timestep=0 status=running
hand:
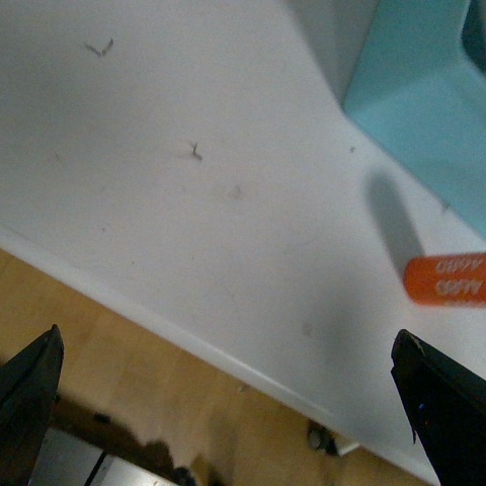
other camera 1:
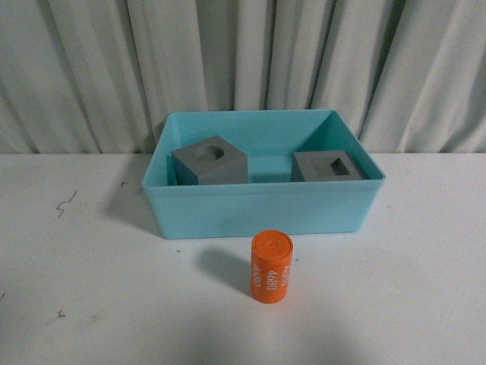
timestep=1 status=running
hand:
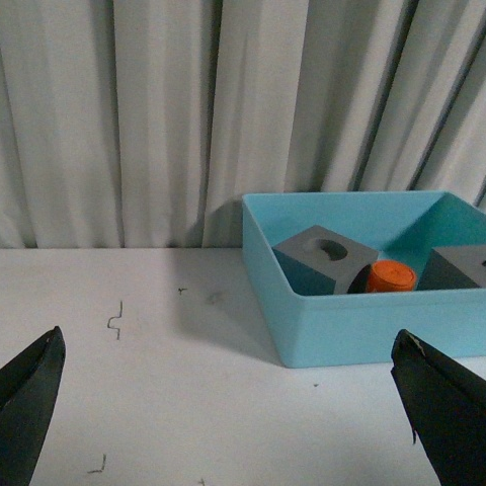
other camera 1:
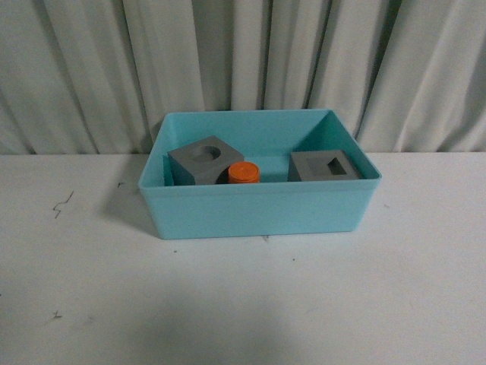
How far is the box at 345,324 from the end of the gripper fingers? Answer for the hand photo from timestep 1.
Around 329 mm
